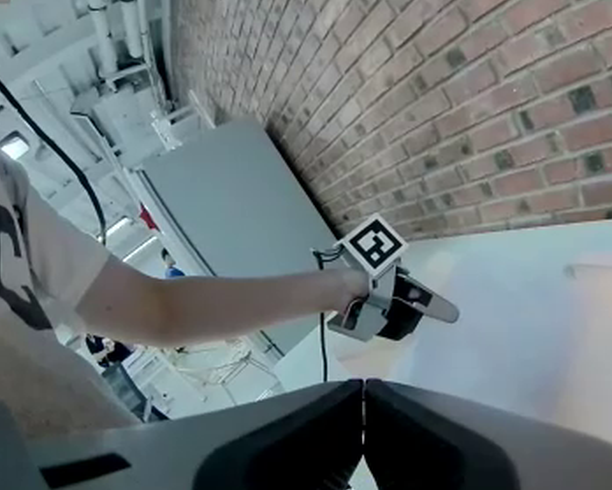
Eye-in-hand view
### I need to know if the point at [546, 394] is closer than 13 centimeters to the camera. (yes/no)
no

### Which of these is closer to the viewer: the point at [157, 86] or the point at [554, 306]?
The point at [554, 306].

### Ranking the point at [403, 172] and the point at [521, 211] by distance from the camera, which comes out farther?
The point at [403, 172] is the farther one.

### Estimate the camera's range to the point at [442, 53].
I'd estimate 43 centimeters.

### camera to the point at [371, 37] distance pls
Approximately 53 centimeters.

